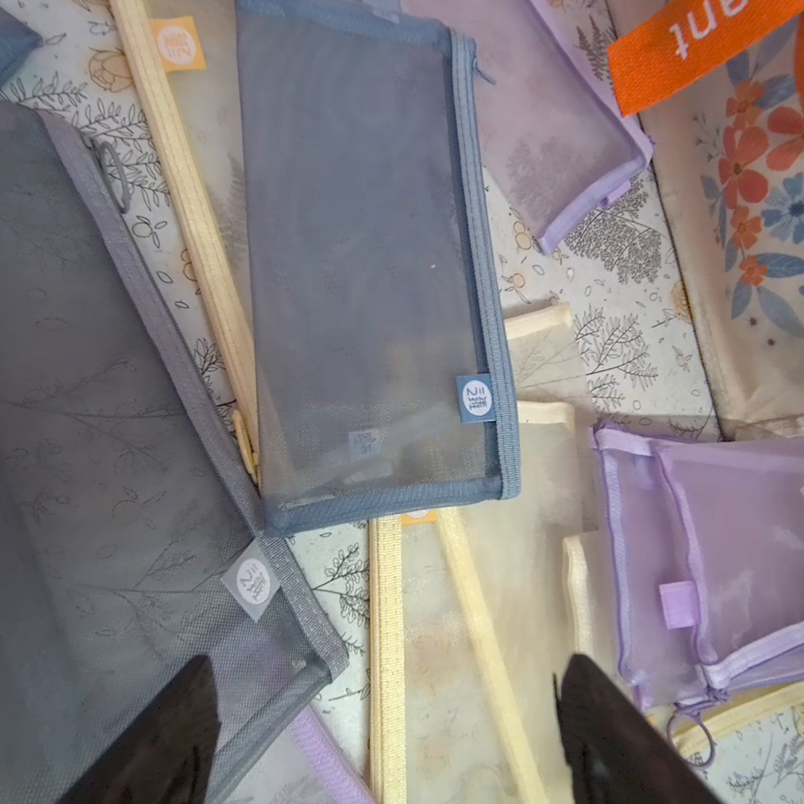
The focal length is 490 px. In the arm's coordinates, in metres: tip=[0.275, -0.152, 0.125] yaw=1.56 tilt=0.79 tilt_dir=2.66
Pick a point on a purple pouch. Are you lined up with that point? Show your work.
Purple pouch: pixel (565, 154)
Where the gripper would land, going straight down: (280, 589)
Offset right in the picture: about 0.162 m
Offset up in the picture: about 0.230 m
Picture right, in the arm's axes = (cos(yaw), sin(yaw)) = (cos(1.56), sin(1.56)) = (0.011, 1.000)
Picture up, in the arm's axes = (-sin(yaw), cos(yaw)) = (-1.000, 0.011)
Move = offset right * picture right + offset up * picture up = 0.162 * (0.011, 1.000) + 0.230 * (-1.000, 0.011) = (-0.228, 0.165) m
Target = tip + move = (0.275, -0.152) + (-0.228, 0.165) = (0.047, 0.013) m
Length of the move = sqrt((-0.228)^2 + 0.165^2) = 0.281 m
Lined up (within 0.02 m)? 0.281 >= 0.02, so no
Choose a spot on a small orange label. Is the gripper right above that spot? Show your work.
Small orange label: pixel (178, 40)
Where the gripper would land, going straight down: (280, 589)
Offset right in the picture: about -0.057 m
Offset up in the picture: about 0.218 m
Picture right, in the arm's axes = (cos(yaw), sin(yaw)) = (cos(1.56), sin(1.56)) = (0.011, 1.000)
Picture up, in the arm's axes = (-sin(yaw), cos(yaw)) = (-1.000, 0.011)
Move = offset right * picture right + offset up * picture up = -0.057 * (0.011, 1.000) + 0.218 * (-1.000, 0.011) = (-0.219, -0.055) m
Target = tip + move = (0.275, -0.152) + (-0.219, -0.055) = (0.056, -0.207) m
Length of the move = sqrt((-0.219)^2 + (-0.055)^2) = 0.226 m
Lined up (within 0.02 m)? 0.226 >= 0.02, so no
